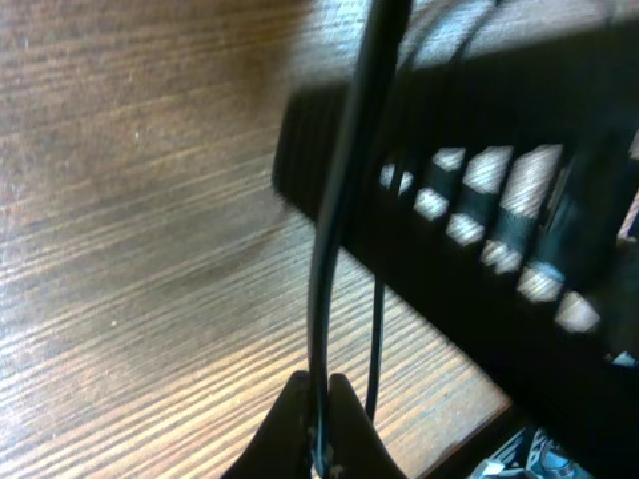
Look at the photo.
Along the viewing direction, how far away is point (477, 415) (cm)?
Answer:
33.2 centimetres
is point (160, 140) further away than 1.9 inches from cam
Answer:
yep
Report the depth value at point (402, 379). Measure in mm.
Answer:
241 millimetres
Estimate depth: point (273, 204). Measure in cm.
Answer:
14.2 centimetres
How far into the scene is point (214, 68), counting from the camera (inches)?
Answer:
4.5 inches
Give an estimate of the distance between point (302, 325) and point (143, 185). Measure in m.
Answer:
0.087 metres
